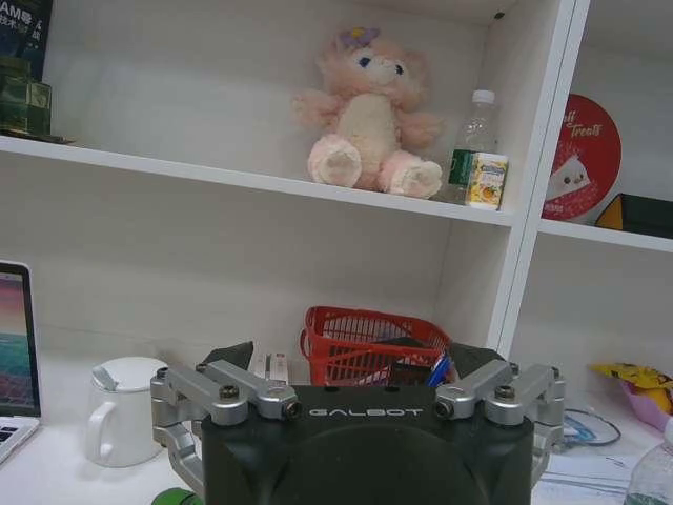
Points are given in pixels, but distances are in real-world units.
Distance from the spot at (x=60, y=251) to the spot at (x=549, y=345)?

99.1 centimetres

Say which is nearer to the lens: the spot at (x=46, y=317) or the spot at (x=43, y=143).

the spot at (x=43, y=143)

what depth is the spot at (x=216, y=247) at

78.4 centimetres

